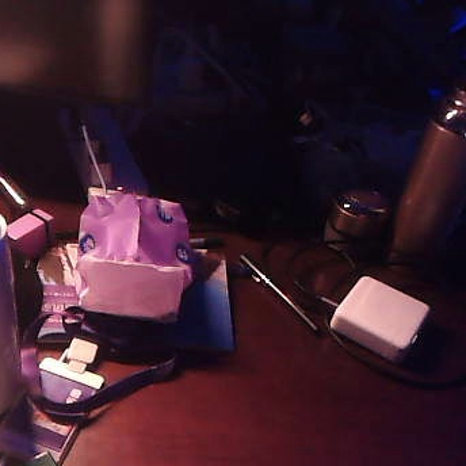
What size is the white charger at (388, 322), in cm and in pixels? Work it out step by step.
Real size ≈ 7.8 cm
Endpoints: (343, 300), (416, 336)
Size in pixels = √((416 − 343)² + (336 − 300)²) = 81 px
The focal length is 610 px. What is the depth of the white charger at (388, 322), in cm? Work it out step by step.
Distance = focal length × real size ÷ size in pixels = 610 × 7.8 ÷ 81 = 58.7 cm
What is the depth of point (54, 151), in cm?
84.4
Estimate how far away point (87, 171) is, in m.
0.755
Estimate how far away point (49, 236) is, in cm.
69.3
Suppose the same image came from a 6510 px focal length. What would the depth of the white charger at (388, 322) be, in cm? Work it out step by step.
Distance = focal length × real size ÷ size in pixels = 6510 × 7.8 ÷ 81 = 626.9 cm
